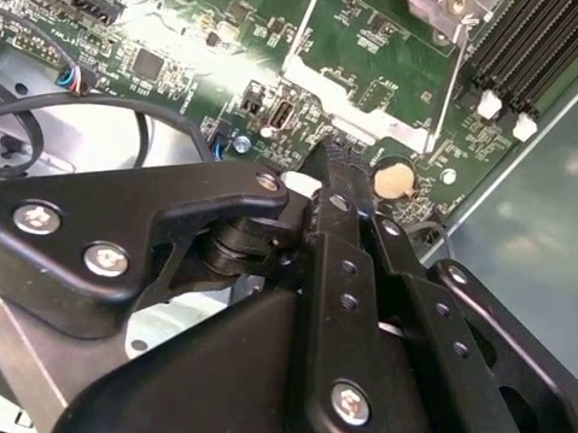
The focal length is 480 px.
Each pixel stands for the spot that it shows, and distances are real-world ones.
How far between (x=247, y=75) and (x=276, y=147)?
0.037 meters

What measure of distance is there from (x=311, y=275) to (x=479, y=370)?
0.033 meters

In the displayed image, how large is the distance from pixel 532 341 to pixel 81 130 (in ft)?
0.701

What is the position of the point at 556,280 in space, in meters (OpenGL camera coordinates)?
(0.098, -0.023, -0.172)

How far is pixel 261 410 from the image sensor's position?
0.064m

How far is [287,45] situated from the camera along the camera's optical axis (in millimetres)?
196

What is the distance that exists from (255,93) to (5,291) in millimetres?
157

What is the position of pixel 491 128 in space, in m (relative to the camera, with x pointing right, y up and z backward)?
(0.094, 0.041, -0.217)

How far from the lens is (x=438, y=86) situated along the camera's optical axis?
20.5cm

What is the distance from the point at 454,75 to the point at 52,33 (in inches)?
6.62

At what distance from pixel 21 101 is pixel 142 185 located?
5.44 inches

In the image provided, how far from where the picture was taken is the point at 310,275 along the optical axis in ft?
0.288

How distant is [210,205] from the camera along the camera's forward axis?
0.098m

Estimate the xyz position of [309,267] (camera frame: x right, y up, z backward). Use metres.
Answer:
(0.004, -0.010, -0.091)

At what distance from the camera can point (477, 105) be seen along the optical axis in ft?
0.676

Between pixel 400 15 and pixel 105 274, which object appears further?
pixel 400 15

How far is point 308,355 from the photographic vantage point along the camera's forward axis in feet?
0.224

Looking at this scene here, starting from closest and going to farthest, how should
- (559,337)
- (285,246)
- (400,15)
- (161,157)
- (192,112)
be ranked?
(285,246), (559,337), (400,15), (192,112), (161,157)

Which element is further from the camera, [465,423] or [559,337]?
[559,337]

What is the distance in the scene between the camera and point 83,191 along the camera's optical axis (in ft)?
0.264

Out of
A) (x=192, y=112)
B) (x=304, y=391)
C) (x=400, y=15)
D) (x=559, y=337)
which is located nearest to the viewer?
(x=304, y=391)

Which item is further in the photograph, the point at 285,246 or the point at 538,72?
the point at 538,72

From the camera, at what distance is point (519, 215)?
0.671 feet
